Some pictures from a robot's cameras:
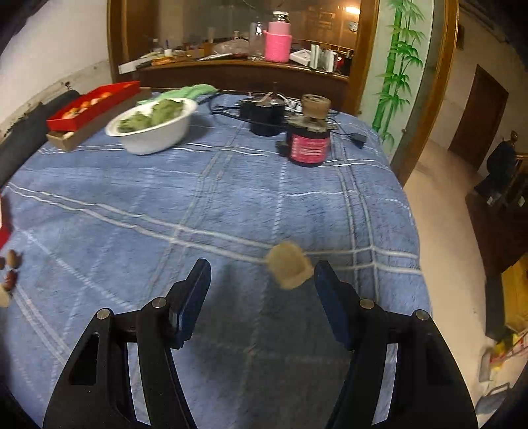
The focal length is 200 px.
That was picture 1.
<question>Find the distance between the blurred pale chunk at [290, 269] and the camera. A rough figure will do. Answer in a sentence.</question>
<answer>I'd say 149 millimetres.</answer>
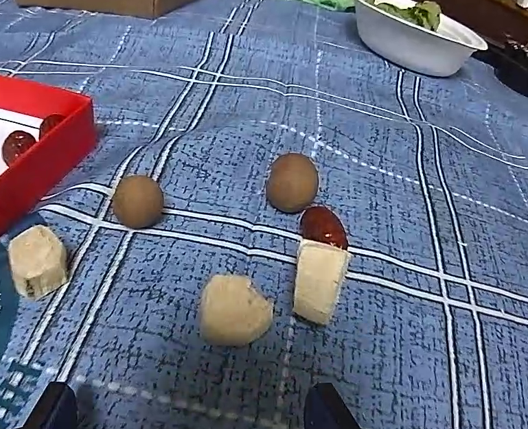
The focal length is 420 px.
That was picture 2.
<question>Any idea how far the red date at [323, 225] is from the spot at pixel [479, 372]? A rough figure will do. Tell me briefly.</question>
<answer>Close to 89 millimetres.</answer>
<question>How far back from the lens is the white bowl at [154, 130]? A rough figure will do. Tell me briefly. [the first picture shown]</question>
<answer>About 222 millimetres.</answer>
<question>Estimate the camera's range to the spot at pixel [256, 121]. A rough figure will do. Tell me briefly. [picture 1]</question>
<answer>Looks like 283 millimetres.</answer>
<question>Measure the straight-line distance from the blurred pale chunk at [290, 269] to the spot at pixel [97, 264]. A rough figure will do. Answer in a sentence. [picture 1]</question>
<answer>It comes to 179 millimetres.</answer>
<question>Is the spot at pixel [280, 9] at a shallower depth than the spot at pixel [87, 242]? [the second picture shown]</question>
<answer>No</answer>
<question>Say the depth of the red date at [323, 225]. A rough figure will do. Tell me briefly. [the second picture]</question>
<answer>Roughly 171 millimetres from the viewpoint.</answer>
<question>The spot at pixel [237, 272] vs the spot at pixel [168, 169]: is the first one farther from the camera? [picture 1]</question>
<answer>No</answer>
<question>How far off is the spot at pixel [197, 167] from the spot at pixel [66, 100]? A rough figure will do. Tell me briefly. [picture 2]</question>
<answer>Just about 79 millimetres.</answer>
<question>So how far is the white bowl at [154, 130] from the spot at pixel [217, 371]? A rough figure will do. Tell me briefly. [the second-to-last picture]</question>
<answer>Just about 269 millimetres.</answer>
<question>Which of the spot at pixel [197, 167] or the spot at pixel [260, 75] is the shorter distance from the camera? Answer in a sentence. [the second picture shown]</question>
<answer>Pretty sure it's the spot at pixel [197, 167].</answer>
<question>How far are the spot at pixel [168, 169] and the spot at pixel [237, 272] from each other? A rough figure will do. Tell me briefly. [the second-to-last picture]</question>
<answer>Estimated: 168 millimetres.</answer>
